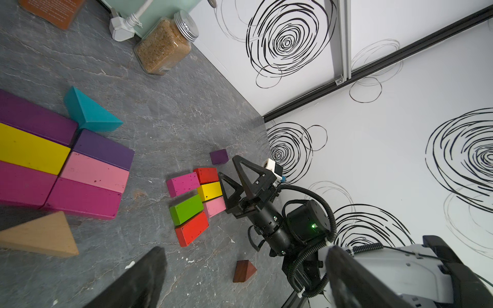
Lateral shift needed to align the end effector with the tan triangle at (x=40, y=234)?
A. 0.166 m to the left
B. 0.166 m to the right
A
how far forward along the tool axis is the tan triangle at (x=40, y=234) relative to the finger tips
A. 0.018 m
B. 0.036 m
B
Lateral offset direction of the teal triangle at (x=90, y=113) relative to the TCP: left or right?
A. right
B. left
B
How far must I push the gripper forward so the fingertips line up with the teal triangle at (x=90, y=113)?
A. 0.134 m
B. 0.190 m
A
